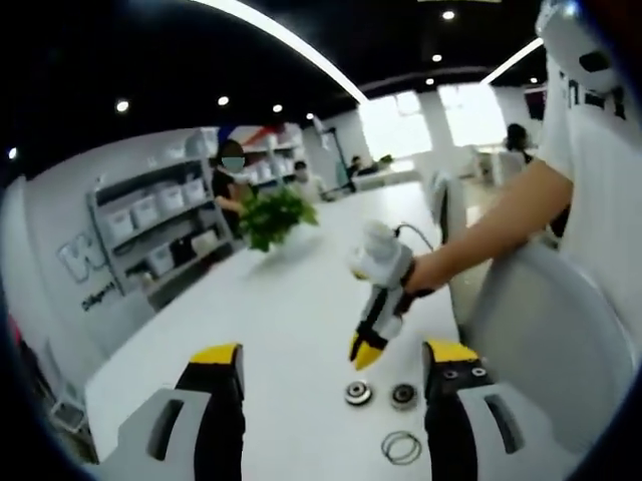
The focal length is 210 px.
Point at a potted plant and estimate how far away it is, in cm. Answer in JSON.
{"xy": [271, 214], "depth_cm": 80.6}
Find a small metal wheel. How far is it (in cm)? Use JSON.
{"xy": [357, 391], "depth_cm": 25.8}
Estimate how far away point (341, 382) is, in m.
0.300
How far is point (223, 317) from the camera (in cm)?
60.6
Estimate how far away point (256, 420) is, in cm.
25.1
